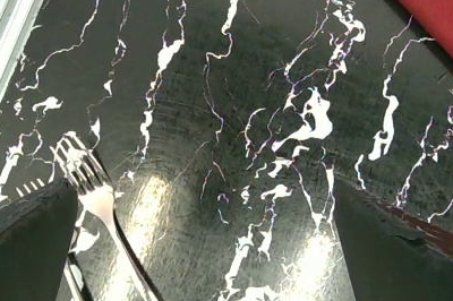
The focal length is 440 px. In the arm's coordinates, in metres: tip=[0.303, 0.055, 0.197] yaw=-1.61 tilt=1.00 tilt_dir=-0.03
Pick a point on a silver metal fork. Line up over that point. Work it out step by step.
Silver metal fork: at (128, 261)
Going straight down, the gripper lands at: (215, 194)
Gap right in the picture ~ -0.064 m
Gap up in the picture ~ -0.051 m
Picture right, in the arm's axes = (cos(yaw), sin(yaw)) = (cos(-1.61), sin(-1.61)) = (-0.039, -0.999)
Picture up, in the arm's axes = (-sin(yaw), cos(yaw)) = (0.999, -0.039)
Move = gap right * picture right + gap up * picture up = -0.064 * (-0.039, -0.999) + (-0.051) * (0.999, -0.039) = (-0.048, 0.066) m
New position = tip + move = (0.303, 0.055) + (-0.048, 0.066) = (0.255, 0.121) m
Length of the move = sqrt((-0.048)**2 + 0.066**2) = 0.082 m
Lined up to begin with (within 0.02 m)? 0.082 >= 0.02, so no
